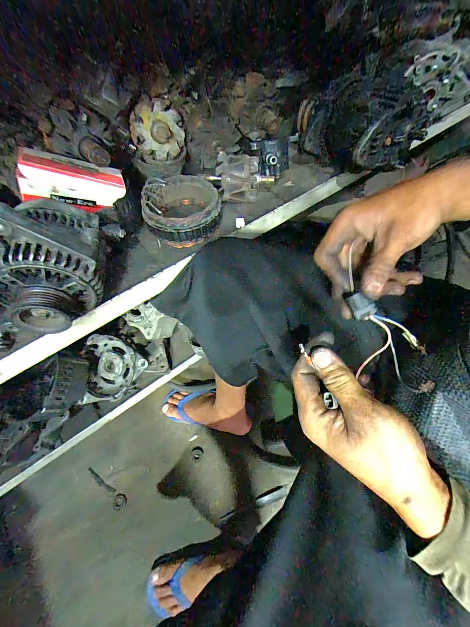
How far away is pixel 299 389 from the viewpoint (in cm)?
23.2

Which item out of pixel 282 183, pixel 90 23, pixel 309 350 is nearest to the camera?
pixel 309 350

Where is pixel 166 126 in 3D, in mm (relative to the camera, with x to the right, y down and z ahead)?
(-121, -331, 471)

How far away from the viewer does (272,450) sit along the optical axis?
0.68m

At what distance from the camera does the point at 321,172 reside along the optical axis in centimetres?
54.8

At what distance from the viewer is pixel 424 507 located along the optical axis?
186mm

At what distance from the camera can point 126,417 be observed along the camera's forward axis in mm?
756

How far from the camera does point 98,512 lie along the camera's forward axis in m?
0.67

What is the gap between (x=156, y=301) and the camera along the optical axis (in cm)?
45.8

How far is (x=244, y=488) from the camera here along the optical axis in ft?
2.12

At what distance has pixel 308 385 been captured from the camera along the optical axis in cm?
23.3

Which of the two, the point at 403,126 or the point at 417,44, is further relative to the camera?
the point at 417,44

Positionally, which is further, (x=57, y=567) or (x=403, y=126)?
(x=57, y=567)

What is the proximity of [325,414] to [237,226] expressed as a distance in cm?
36.3

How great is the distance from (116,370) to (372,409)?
1.744ft

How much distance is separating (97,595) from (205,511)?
0.876 feet

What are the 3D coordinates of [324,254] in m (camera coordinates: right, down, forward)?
(0.092, -0.061, 0.274)

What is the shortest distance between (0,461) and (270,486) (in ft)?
1.88

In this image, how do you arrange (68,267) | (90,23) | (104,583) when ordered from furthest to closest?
(104,583) > (90,23) > (68,267)

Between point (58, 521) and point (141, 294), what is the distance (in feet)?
2.11

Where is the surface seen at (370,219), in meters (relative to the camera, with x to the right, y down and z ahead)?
(0.128, -0.089, 0.251)

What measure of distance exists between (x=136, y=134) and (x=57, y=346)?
0.39 m

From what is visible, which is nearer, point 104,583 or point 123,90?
point 123,90
